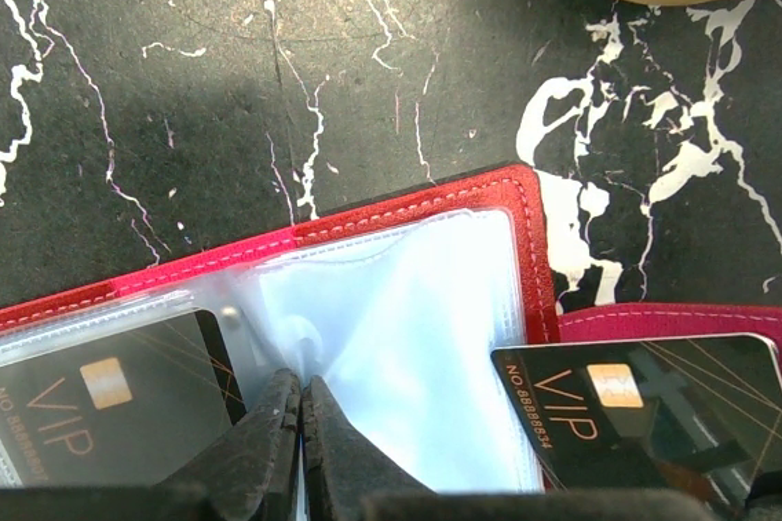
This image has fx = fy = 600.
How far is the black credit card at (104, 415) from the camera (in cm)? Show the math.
Real size ≈ 6.1 cm
Edge pixels: (3, 445), (233, 379)
Apparent size = √((233 − 3)² + (445 − 379)²) = 239 px
Depth = focal length × real size ÷ apparent size = 600 × 6.1 ÷ 239 = 15.3 cm
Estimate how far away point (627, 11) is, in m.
0.131
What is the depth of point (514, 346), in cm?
13.4
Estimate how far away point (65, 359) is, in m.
0.142
